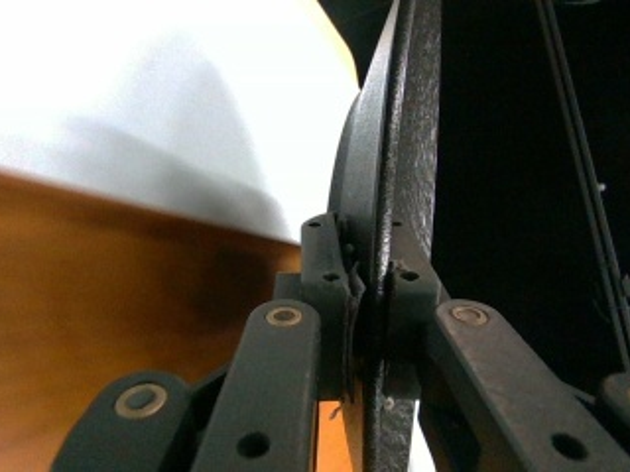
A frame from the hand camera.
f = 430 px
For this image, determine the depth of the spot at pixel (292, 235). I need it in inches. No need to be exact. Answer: 11 inches.
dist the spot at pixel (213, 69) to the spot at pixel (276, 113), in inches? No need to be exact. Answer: 3 inches.
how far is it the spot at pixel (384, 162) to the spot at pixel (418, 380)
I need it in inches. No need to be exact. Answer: 2 inches.
